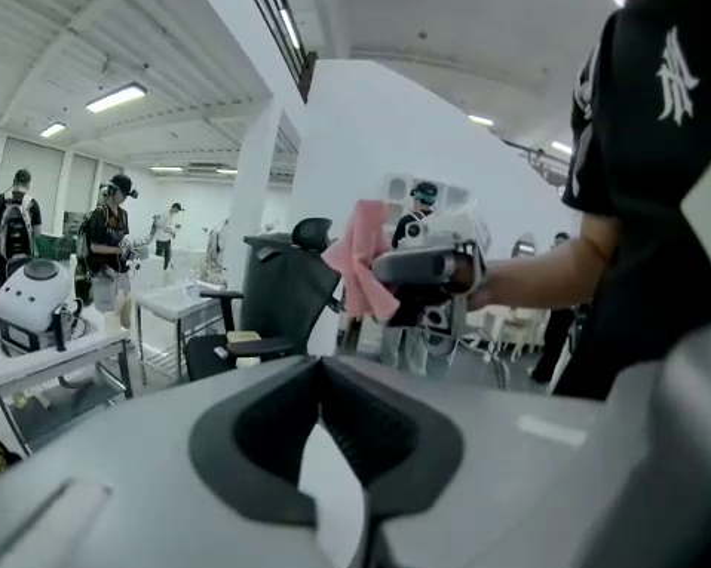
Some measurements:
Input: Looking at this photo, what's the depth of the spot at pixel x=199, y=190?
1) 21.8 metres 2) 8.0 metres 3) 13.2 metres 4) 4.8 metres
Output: 4) 4.8 metres
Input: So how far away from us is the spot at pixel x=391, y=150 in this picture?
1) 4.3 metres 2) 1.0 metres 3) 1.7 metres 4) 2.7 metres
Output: 4) 2.7 metres
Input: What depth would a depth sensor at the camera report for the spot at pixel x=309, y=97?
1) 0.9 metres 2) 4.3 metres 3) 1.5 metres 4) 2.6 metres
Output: 4) 2.6 metres
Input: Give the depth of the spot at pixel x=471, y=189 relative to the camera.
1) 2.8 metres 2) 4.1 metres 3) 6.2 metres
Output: 1) 2.8 metres
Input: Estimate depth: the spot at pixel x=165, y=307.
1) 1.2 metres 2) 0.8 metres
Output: 1) 1.2 metres
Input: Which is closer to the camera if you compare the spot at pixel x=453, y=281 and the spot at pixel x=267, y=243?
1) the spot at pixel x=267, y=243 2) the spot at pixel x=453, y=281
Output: 2) the spot at pixel x=453, y=281
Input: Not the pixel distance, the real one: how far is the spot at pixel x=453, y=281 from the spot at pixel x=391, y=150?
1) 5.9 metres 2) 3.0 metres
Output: 2) 3.0 metres
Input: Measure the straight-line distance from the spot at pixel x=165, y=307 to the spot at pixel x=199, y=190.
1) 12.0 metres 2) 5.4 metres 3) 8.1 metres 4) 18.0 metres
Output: 2) 5.4 metres
